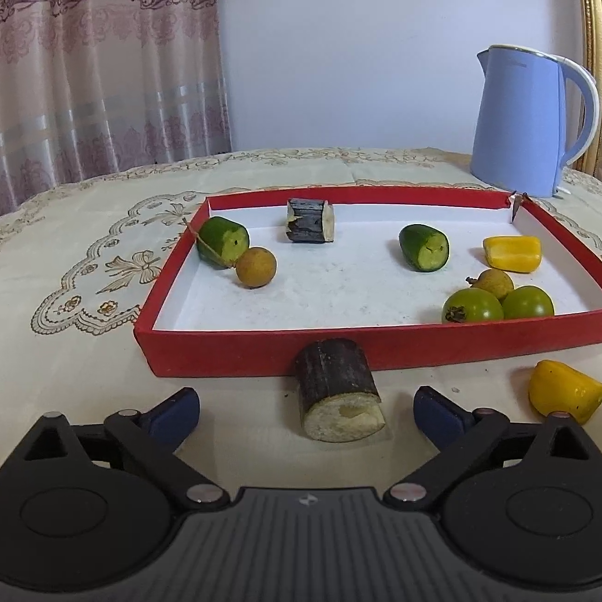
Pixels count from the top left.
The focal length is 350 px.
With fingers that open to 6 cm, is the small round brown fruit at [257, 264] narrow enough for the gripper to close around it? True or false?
true
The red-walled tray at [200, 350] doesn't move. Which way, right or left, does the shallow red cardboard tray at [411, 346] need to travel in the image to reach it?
left
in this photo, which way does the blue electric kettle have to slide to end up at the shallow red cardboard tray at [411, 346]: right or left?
left
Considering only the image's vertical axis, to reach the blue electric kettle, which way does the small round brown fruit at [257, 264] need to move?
up
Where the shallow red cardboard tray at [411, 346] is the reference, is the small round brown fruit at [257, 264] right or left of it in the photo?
left
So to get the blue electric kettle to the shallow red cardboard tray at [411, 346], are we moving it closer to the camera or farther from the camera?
closer
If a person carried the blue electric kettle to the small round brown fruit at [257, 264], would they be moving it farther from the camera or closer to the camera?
closer
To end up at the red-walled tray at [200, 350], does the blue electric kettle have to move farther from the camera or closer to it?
closer
